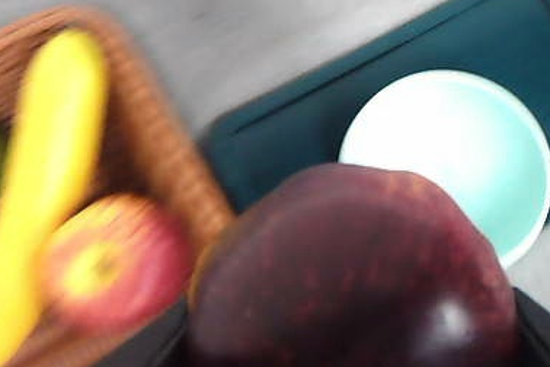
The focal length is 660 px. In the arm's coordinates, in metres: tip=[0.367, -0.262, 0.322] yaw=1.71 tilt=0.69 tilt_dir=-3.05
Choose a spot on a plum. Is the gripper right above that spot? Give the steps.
Plum: at (352, 351)
Spot straight below the gripper: (359, 311)
Offset right in the image ~ -0.002 m
Offset up in the image ~ -0.008 m
Image right, in the arm's axes = (cos(yaw), sin(yaw)) = (cos(1.71), sin(1.71)) = (-0.139, 0.990)
Image up, in the arm's axes = (-sin(yaw), cos(yaw)) = (-0.990, -0.139)
Move = offset right * image right + offset up * image up = -0.002 * (-0.139, 0.990) + (-0.008) * (-0.990, -0.139) = (0.008, -0.001) m
Goal = tip + move = (0.367, -0.262) + (0.008, -0.001) = (0.375, -0.263) m
Length of the move = sqrt(0.008**2 + (-0.001)**2) = 0.008 m
Lined up (within 0.02 m)? 0.008 < 0.02, so yes
